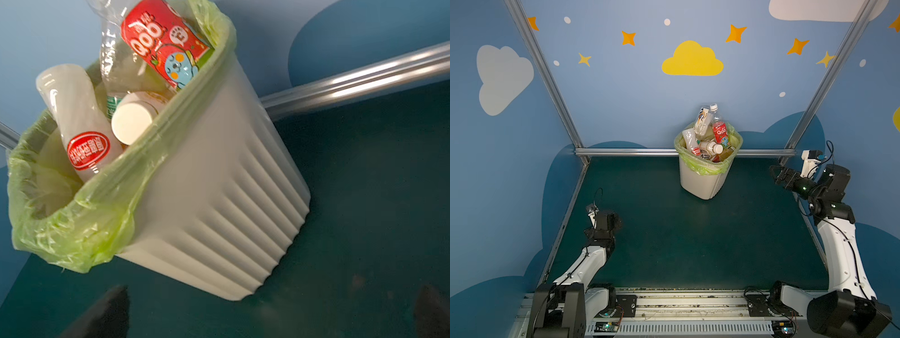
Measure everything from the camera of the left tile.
Which direction, left or right, aligns the end effector with the red-label bottle at <163, 36>? Answer in JSON.
Answer:
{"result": "left"}
After a 400 millimetres push forward along its pointing axis, is the end effector still shy of the red-label bottle at <163, 36>? Answer in JSON.
Answer:
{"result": false}
need to line the fingers up with the green bag at <64, 225>, which way, left or right? Answer in JSON.
Answer:
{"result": "left"}
Does the TCP fall short of the green bag at <64, 225> after 56 millimetres along its heading? Answer in JSON.
Answer:
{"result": true}
wrist view, fingers at the red-label bottle at <163, 36>, up or down? Answer in JSON.
Answer:
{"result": "up"}
